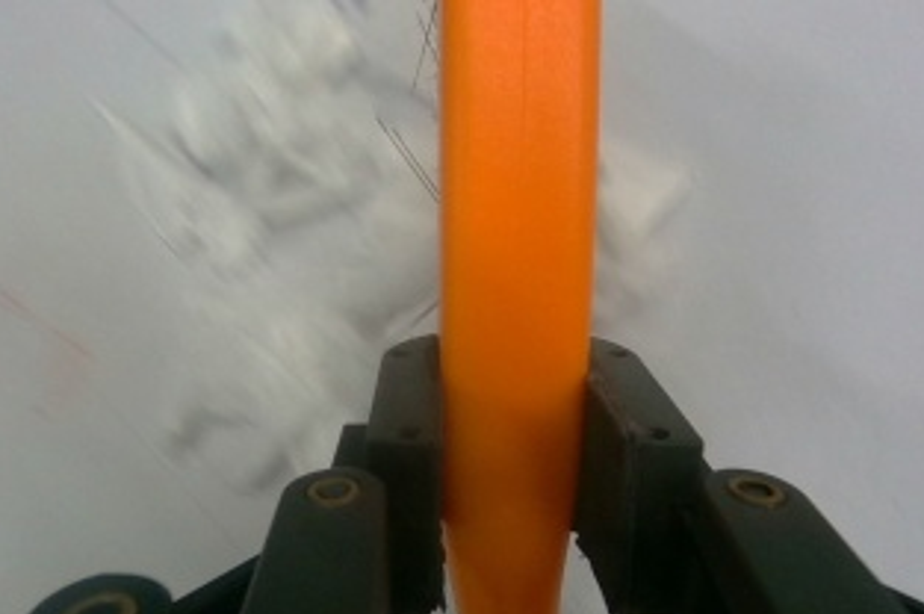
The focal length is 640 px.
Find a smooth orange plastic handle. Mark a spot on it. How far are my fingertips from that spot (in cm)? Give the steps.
Where the fingertips would meet: pixel (498, 391), depth ≈ 11.2 cm
Smooth orange plastic handle: pixel (521, 45), depth ≈ 8.3 cm
Ahead = object depth - fingertip depth = 8.3 - 11.2 = -2.9 cm
Right of the fingertips ≈ 0.1 cm
Down from the fingertips ≈ -4.6 cm
Straight-line distance = √(ahead² + right² + down²) = √((-2.9)² + 0.1² + (-4.6)²) = 5.4 cm
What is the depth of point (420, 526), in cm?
7.8
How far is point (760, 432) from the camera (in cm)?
16.9
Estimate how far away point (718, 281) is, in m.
0.178
